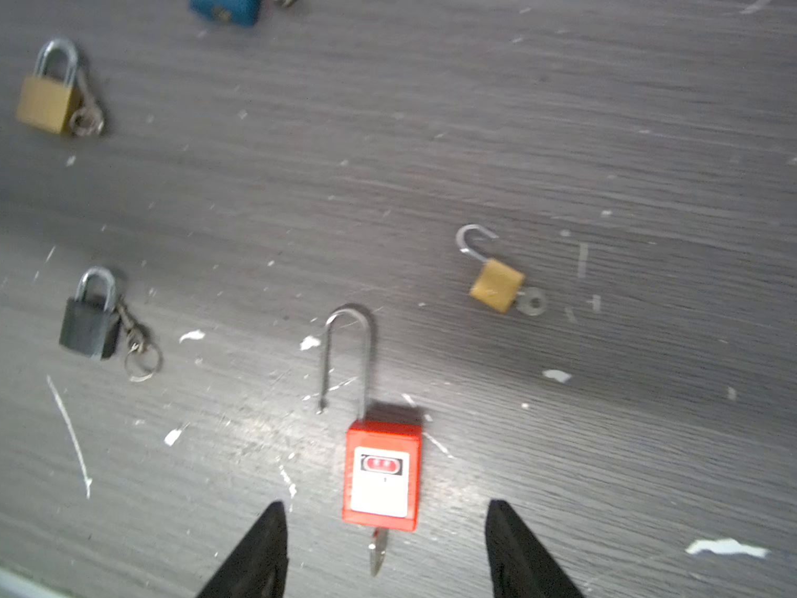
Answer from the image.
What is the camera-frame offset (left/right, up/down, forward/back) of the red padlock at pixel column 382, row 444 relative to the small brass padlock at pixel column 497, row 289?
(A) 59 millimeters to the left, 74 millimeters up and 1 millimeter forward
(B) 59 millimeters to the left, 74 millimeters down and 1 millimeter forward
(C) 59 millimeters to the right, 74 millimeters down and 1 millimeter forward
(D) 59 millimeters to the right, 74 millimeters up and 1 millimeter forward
B
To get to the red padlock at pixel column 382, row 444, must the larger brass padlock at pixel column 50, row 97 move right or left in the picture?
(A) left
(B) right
B
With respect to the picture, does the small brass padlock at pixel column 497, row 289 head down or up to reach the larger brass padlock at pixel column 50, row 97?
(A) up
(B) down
A
